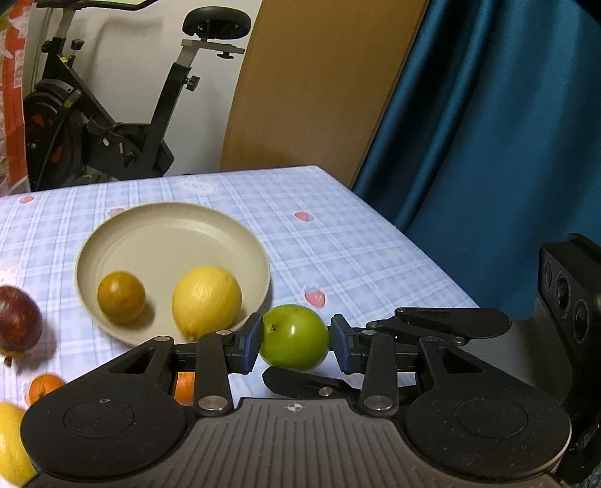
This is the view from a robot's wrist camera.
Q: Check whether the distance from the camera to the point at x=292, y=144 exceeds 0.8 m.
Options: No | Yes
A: No
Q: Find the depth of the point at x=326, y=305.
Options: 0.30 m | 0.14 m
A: 0.30 m
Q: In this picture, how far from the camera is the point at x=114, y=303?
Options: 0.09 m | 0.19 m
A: 0.19 m
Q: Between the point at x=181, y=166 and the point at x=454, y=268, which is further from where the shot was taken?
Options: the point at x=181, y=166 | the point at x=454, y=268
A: the point at x=181, y=166
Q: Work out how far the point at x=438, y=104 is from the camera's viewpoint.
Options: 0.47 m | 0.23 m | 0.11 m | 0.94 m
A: 0.47 m
